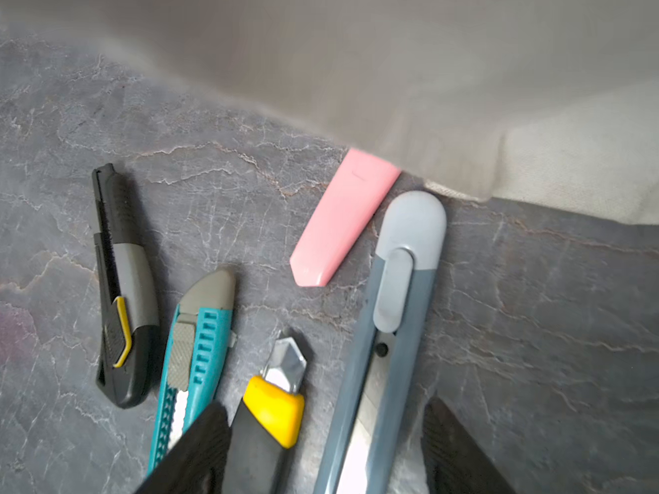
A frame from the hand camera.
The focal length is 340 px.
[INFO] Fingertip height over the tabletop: 6 centimetres
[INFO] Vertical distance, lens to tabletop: 16 centimetres
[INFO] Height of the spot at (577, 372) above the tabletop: 0 centimetres
